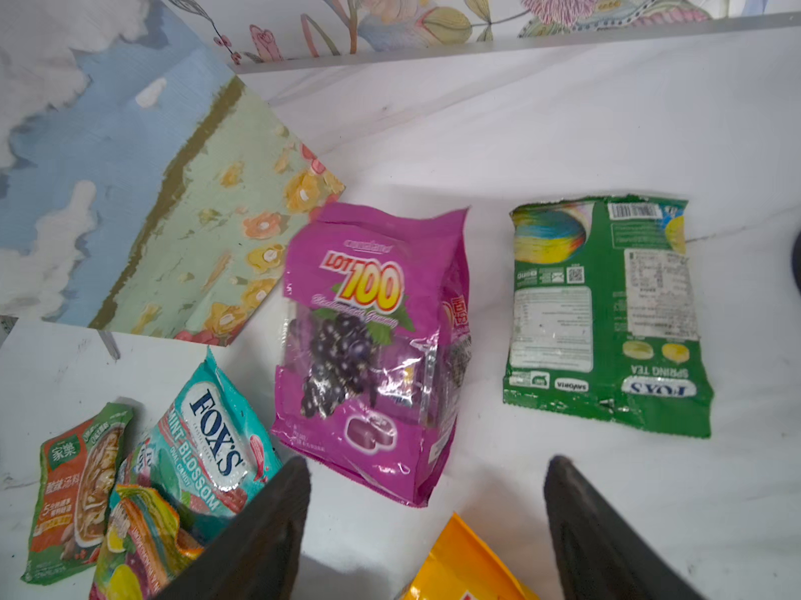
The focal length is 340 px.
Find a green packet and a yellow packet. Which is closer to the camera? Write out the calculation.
Green packet: pixel (605, 340), depth ≈ 23.6 cm
Yellow packet: pixel (461, 571), depth ≈ 19.6 cm
Depths: 19.6 < 23.6
Answer: yellow packet
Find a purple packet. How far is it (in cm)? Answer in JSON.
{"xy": [378, 276], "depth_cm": 19.0}
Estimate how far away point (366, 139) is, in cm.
41.4
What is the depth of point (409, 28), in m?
0.459
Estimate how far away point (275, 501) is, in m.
0.075
